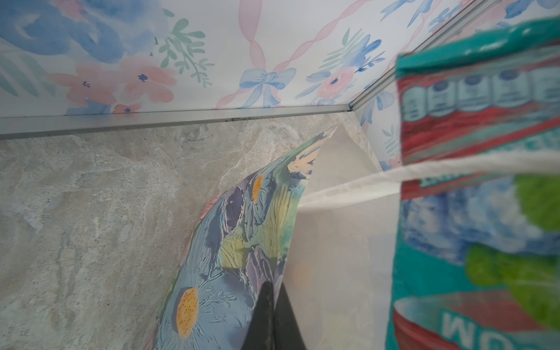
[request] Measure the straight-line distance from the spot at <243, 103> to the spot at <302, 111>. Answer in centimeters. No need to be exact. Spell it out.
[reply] Twenty-one centimetres
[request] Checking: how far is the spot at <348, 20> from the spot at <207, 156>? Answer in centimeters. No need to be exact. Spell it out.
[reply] Thirty-seven centimetres
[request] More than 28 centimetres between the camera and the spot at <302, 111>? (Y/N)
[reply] Y
